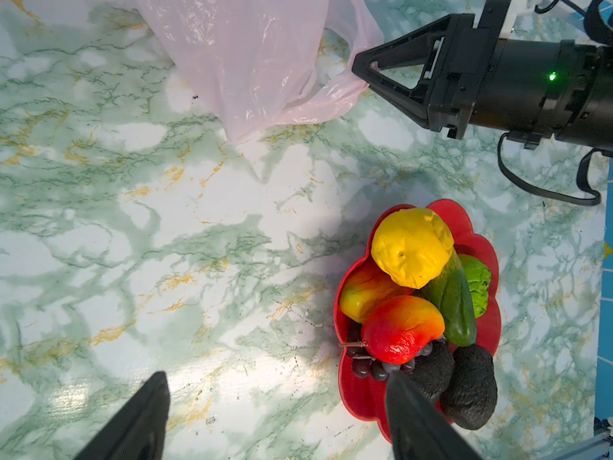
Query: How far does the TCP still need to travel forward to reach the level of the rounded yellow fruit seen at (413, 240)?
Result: around 6.9 in
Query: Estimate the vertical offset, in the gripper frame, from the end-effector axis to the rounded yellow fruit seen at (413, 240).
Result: down 2.1 in
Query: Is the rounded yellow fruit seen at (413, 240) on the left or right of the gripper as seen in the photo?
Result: right
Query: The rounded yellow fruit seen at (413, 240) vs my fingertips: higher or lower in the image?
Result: higher
